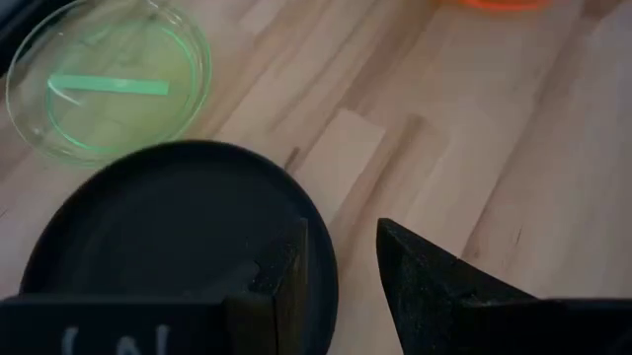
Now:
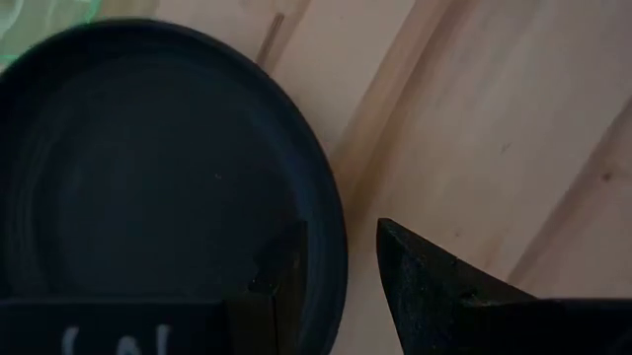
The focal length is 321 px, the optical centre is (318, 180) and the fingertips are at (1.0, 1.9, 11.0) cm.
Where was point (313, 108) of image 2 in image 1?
[316, 198]
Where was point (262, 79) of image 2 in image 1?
[284, 176]
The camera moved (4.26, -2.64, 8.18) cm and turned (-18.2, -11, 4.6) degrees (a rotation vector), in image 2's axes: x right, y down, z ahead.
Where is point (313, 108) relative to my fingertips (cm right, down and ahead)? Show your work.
In image 1: (316, 198)
Lens distortion: small
Corrected for the turn = (316, 198) rotated by (18.2, 11, -4.6) degrees = (377, 91)
Disparity in x = 377 - 313 = 64 px
Pixels from centre = 377 - 318 = 59 px
Depth = (focal length · move right - pixels from centre · move ahead) / disparity = (321 · 4.26 - 59 · 8.18) / 64 = (1367.46 - 482.62) / 64 = 884.84 / 64 = 13.8 cm
Right of the camera = (x - centre x) · depth / focal length = (313 - 318) · 13.8 / 321 = -0.2 cm
Down from the camera = (y - centre y) · depth / focal length = (108 - 180) · 13.8 / 321 = -3.1 cm
Offset = (right, down, depth) - fingertips = (-0.2, -3.1, 13.8) - (1.0, 1.9, 11.0) = (-1.2, -5.0, 2.8) cm
Would closing now pinch that exact spot? no
